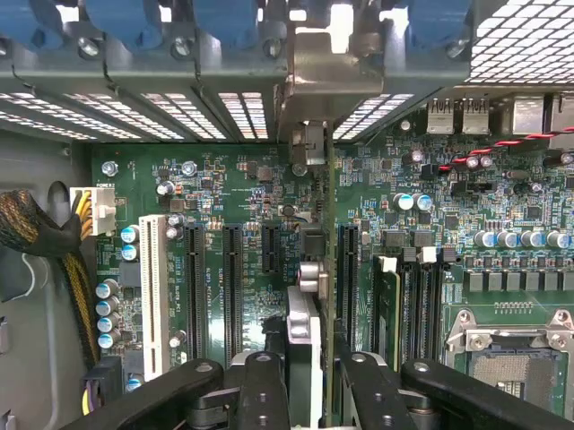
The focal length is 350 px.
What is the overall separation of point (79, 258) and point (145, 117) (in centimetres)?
8.9

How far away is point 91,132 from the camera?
5.93 inches

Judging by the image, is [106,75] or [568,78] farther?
[568,78]

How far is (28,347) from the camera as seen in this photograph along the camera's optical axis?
0.150 meters

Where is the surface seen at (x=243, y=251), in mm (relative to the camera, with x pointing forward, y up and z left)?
(191, -17, 23)

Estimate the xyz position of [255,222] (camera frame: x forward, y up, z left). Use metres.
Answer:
(0.190, -0.002, 0.017)

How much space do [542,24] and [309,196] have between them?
0.117 meters

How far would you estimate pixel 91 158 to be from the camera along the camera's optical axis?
186 millimetres

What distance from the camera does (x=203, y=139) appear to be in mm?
174

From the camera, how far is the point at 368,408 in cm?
7.9

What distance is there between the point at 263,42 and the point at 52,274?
15.2 cm

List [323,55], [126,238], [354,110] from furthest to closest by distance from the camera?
[126,238] > [354,110] > [323,55]

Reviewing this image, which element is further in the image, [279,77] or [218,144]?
[218,144]

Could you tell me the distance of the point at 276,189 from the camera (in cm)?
18.9

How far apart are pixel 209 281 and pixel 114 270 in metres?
0.052

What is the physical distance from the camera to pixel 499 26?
100 mm

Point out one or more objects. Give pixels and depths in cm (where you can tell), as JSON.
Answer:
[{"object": "green motherboard", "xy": [242, 180], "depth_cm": 18.9}, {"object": "CPU socket", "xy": [510, 359], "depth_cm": 19.6}, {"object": "gpu", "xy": [331, 269]}]

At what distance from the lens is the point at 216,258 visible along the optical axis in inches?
7.51
